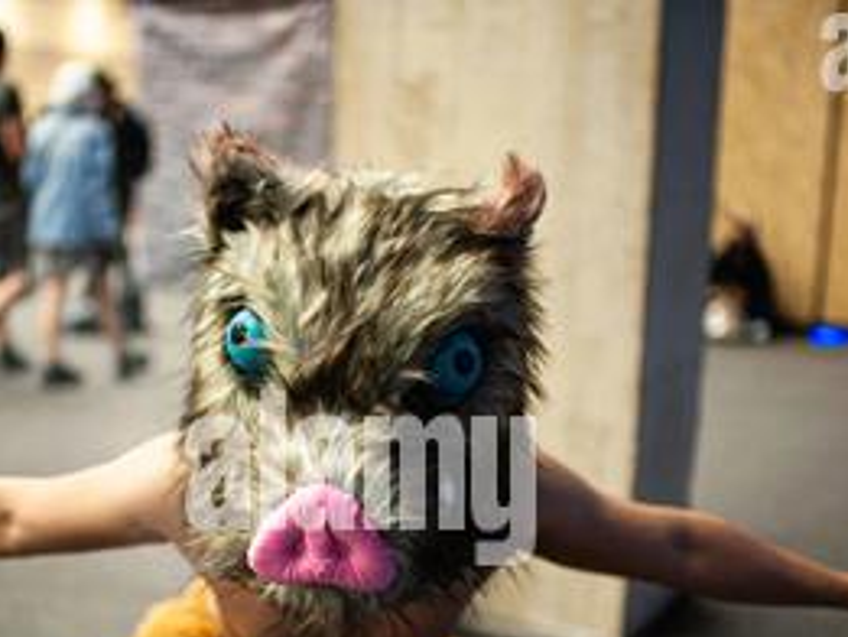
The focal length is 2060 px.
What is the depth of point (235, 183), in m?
1.992
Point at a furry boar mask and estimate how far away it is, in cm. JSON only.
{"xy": [359, 381], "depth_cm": 188.3}
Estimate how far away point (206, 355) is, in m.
1.991
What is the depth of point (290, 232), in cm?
194.8
